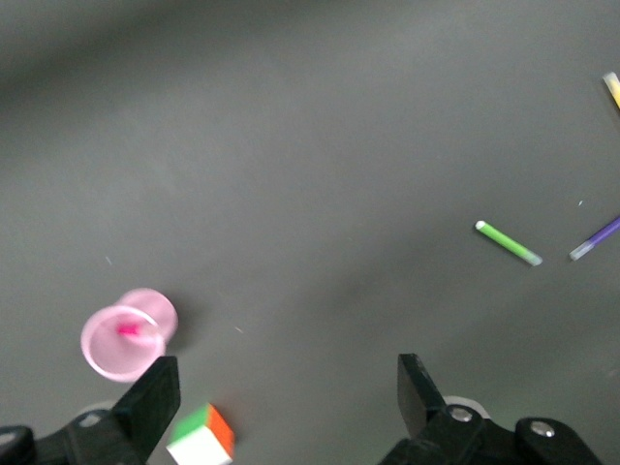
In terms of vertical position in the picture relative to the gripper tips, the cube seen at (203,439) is further down.
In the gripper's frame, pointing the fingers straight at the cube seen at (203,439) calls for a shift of 14.0 cm left and 24.5 cm down.
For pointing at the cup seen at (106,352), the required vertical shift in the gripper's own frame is down.
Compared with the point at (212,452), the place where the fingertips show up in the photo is higher.
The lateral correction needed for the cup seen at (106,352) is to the left.
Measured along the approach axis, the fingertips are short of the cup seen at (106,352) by 29.3 cm.
